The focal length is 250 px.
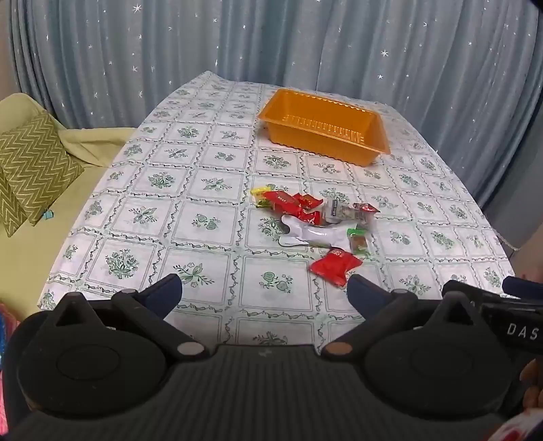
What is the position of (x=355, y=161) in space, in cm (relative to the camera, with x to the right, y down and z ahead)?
(19.1, -11.1, 50.1)

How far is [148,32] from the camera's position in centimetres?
71.1

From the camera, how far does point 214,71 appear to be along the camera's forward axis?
85.7 centimetres

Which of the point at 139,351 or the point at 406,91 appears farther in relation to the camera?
the point at 406,91

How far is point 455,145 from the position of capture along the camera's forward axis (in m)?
1.07

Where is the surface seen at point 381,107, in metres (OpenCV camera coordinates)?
(0.449, -0.413, 0.838)

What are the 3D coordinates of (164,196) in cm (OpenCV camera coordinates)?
(-16.2, -2.9, 38.5)

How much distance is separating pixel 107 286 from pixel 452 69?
52.70 inches

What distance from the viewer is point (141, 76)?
32.78 inches

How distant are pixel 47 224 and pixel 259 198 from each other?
0.90 metres

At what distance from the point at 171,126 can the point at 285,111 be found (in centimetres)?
29.2

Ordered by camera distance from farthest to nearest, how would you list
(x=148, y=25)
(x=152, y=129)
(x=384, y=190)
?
(x=148, y=25) > (x=152, y=129) > (x=384, y=190)

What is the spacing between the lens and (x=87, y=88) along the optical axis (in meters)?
0.85

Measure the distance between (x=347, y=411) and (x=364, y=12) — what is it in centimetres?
109.4

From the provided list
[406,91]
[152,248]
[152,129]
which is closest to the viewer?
[152,248]

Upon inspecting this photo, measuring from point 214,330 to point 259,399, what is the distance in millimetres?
229

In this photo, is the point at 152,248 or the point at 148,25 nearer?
the point at 152,248

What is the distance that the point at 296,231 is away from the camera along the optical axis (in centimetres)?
33.7

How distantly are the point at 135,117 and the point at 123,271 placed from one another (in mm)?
948

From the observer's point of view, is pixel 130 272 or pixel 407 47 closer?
pixel 130 272

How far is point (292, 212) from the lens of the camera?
338 millimetres

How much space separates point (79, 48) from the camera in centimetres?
70.0

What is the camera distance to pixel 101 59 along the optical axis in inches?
30.90
